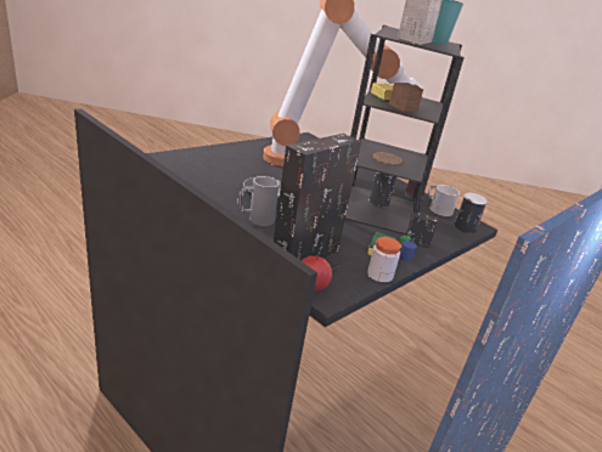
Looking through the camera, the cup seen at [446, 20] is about 4.4 feet away.
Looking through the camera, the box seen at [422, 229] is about 4.6 feet away.
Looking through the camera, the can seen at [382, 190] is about 5.2 feet away.
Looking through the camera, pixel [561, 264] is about 3.0 feet away.
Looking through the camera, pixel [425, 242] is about 4.7 feet away.
